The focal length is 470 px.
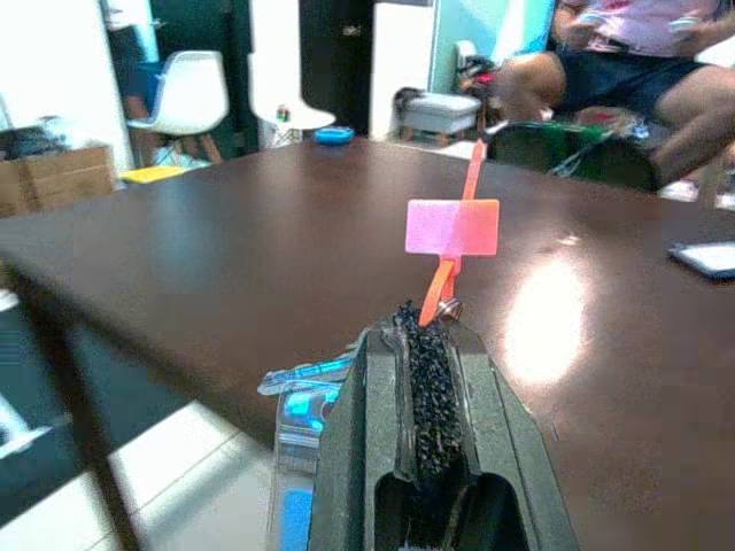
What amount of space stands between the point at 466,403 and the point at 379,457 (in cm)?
1.9

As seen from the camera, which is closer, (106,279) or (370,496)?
(370,496)

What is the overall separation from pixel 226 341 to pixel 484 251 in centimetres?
29.6

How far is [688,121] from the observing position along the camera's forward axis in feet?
3.79

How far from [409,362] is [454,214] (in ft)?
0.15

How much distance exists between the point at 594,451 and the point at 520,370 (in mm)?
76

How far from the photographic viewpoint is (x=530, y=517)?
0.205 ft

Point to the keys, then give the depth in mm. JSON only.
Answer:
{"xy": [453, 235], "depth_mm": 119}

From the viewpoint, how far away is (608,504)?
25.1 centimetres

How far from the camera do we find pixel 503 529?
0.07 m

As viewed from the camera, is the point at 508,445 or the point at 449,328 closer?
the point at 508,445

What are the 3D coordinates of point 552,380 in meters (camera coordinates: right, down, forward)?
(0.133, 0.080, 0.337)

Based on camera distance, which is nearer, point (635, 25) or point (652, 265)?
point (652, 265)

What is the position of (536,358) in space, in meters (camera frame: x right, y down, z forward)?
(0.129, 0.069, 0.359)

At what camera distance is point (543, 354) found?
364mm

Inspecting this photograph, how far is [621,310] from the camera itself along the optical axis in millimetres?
429

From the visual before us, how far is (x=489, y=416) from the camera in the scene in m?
0.08

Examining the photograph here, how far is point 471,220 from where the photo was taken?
0.388 ft
